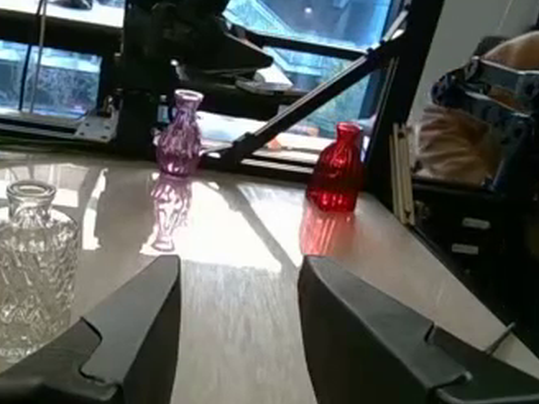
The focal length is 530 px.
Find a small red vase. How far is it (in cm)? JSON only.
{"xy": [337, 183], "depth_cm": 71.4}
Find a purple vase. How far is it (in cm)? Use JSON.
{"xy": [173, 166], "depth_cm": 69.4}
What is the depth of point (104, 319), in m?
0.074
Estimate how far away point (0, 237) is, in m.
0.318
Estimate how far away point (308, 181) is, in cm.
80.9
